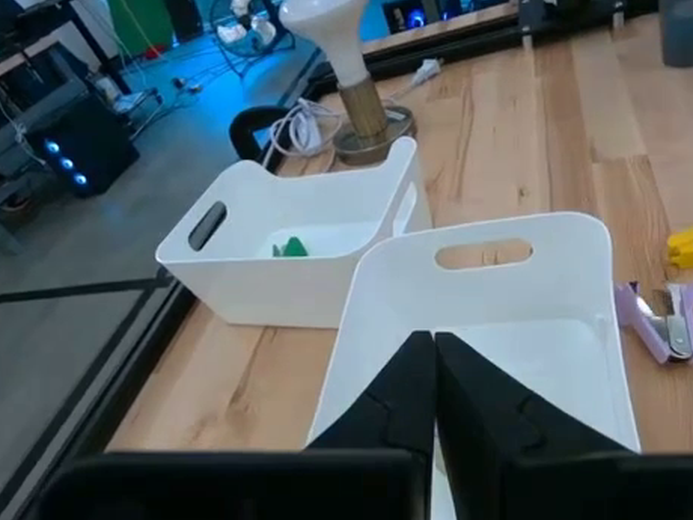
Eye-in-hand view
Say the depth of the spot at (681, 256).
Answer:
It's roughly 285 mm from the lens.
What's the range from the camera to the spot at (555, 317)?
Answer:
It's about 296 mm away.
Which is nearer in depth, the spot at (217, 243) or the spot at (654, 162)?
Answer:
That's the spot at (654, 162).
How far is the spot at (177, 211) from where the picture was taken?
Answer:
I'd estimate 2674 mm.
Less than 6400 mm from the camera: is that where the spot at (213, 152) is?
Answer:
yes
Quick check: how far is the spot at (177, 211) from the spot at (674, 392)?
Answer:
Approximately 2676 mm.
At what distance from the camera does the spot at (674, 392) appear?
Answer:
Depth: 239 mm.
